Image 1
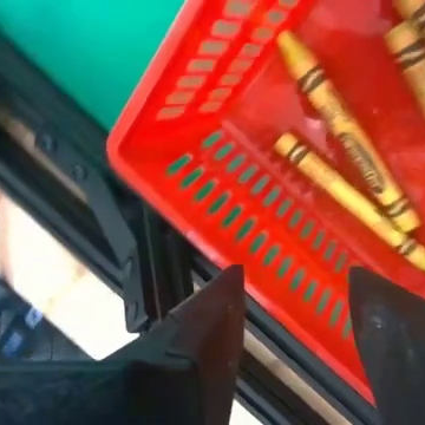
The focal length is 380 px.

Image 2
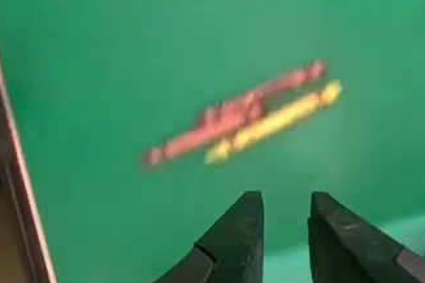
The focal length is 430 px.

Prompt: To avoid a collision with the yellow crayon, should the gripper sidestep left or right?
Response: left

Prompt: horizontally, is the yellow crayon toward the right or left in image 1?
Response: right

